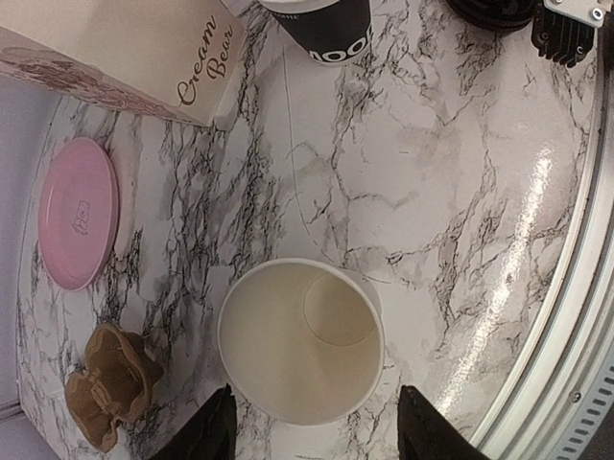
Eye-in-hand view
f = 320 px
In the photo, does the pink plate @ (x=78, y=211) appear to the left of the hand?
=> yes
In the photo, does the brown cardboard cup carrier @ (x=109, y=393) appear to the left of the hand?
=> yes
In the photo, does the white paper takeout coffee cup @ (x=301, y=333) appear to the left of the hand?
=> yes
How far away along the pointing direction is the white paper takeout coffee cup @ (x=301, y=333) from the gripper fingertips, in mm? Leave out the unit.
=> 126
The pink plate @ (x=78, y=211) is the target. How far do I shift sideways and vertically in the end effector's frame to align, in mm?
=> left 316 and down 30
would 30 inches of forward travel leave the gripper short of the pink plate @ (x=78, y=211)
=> no
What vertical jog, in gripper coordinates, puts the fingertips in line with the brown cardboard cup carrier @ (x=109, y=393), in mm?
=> down 197
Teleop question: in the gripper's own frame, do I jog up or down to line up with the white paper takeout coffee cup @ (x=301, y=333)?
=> down
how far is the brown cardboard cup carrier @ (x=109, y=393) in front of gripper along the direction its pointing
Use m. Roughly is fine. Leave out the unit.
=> 0.13
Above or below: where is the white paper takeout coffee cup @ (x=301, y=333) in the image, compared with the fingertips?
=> above
